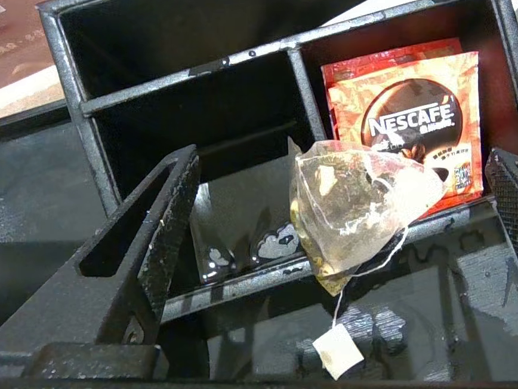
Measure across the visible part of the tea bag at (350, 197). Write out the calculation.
Real size: about 4.1 cm
Edges: (308, 151), (389, 240)
Apparent size = sqrt((389 - 308)^2 + (240 - 151)^2) = 120 px
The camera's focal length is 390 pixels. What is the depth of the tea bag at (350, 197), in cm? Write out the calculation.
Distance = focal length * real size / apparent size = 390 * 4.1 / 120 = 13.3 cm
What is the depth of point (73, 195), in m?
0.21
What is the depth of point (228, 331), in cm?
19.8
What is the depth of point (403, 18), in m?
0.14
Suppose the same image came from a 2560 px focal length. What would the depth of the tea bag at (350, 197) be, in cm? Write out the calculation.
Distance = focal length * real size / apparent size = 2560 * 4.1 / 120 = 87.5 cm
